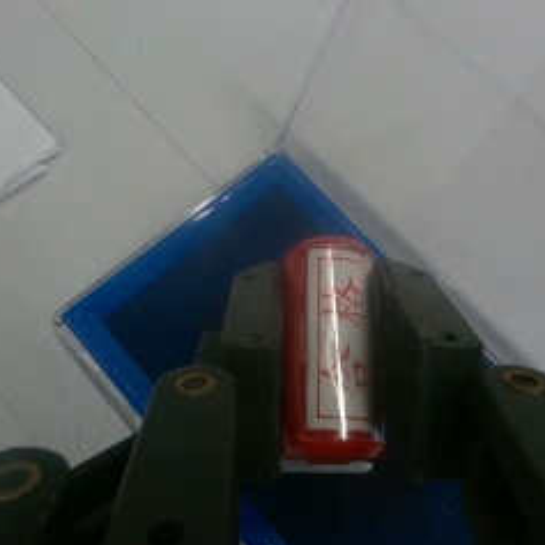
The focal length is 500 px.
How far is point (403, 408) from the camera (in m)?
0.083
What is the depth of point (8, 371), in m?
0.146
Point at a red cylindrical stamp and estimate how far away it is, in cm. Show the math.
Position in the image: (327, 267)
Edge pixels: (333, 238), (333, 463)
Size in pixels = 463 − 238 = 225 px
Actual size ≈ 4.5 cm
Distance = focal length × actual size ÷ size in pixels = 500 × 4.5 ÷ 225 = 10.0 cm
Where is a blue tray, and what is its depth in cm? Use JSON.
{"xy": [136, 323], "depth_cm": 13.8}
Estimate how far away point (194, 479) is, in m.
0.054
